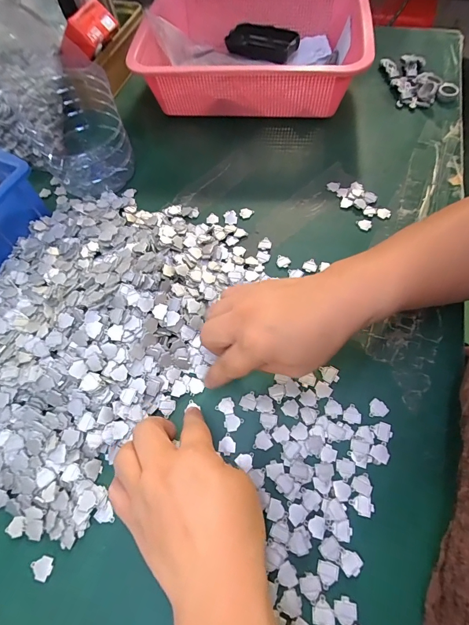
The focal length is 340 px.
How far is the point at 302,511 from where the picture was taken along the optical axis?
0.255 meters

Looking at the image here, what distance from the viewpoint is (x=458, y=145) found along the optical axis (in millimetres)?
432

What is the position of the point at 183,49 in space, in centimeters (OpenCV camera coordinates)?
(-7.5, -38.7, 48.4)

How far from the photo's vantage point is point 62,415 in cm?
27.5

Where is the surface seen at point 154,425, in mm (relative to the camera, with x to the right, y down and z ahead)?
(-56, 79, 237)

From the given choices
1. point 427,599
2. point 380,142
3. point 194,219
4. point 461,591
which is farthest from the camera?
point 380,142

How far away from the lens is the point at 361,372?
30.1 centimetres

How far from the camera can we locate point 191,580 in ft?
0.594

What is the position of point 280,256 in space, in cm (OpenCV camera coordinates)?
(4.9, -6.0, 36.1)

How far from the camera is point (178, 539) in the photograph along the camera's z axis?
191mm

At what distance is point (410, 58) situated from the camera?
1.594ft

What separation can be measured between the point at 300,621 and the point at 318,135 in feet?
1.615

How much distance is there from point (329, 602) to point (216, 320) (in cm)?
20.3

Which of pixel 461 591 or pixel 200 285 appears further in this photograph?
pixel 200 285

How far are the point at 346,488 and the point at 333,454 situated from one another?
2.4cm

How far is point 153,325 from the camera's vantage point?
29.8 cm

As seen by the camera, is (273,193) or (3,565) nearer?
(3,565)

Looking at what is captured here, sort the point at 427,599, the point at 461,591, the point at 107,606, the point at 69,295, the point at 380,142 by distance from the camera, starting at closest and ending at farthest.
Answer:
1. the point at 461,591
2. the point at 427,599
3. the point at 107,606
4. the point at 69,295
5. the point at 380,142

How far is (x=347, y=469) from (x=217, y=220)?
11.06 inches

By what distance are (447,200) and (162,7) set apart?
482 millimetres

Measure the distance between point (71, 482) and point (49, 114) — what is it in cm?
43.8

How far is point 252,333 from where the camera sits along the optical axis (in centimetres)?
23.4
